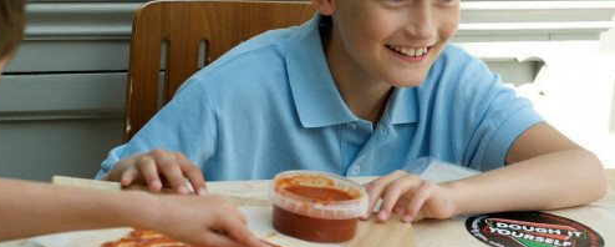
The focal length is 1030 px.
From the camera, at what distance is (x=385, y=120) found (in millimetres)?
1679

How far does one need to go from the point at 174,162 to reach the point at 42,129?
84cm

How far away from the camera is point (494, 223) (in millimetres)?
1366

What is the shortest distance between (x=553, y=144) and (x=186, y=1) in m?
0.72

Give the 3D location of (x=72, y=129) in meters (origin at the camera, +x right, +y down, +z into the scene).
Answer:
(-0.49, 0.01, 2.13)

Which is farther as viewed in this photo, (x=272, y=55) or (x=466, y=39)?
(x=466, y=39)

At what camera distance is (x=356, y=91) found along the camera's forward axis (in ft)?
5.60

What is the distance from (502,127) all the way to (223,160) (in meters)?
0.45

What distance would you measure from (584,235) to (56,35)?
113 cm

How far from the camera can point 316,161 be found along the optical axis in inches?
66.5

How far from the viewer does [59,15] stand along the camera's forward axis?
2008 millimetres

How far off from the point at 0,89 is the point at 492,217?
1.08m

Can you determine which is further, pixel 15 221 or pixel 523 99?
pixel 523 99

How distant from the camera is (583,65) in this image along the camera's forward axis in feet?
7.81

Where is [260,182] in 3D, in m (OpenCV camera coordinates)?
(-0.07, 0.08, 1.44)

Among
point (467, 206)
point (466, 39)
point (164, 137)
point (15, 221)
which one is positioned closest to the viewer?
point (15, 221)

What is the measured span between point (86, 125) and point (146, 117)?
21 centimetres

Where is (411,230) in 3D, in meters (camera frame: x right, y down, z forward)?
(0.13, 0.13, 1.27)

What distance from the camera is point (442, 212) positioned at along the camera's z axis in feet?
4.40

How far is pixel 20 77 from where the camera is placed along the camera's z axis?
2029 millimetres

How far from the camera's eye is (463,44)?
2285 millimetres

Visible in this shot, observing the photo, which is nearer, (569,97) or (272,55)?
(272,55)

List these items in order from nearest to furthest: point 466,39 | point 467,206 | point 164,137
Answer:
point 467,206 < point 164,137 < point 466,39
